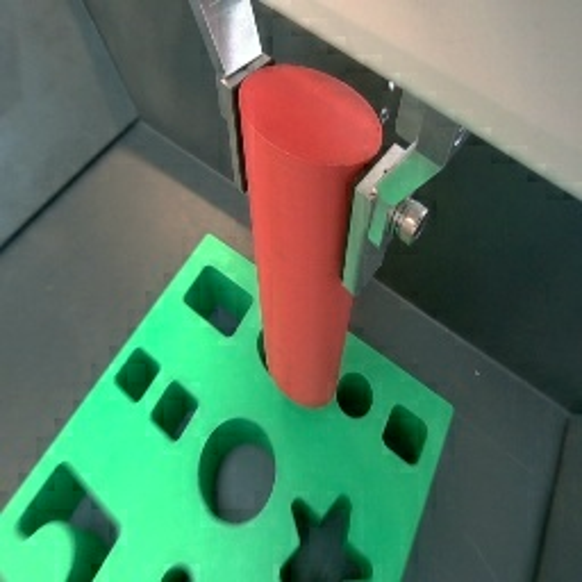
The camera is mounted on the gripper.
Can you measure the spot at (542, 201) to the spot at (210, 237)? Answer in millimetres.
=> My estimate is 254 millimeters.
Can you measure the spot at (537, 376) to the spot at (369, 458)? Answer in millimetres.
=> My estimate is 172 millimeters.
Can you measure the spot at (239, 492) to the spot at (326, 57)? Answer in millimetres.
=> My estimate is 255 millimeters.
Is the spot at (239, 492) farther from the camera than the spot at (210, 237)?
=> no
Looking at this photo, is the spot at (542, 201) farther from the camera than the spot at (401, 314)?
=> no
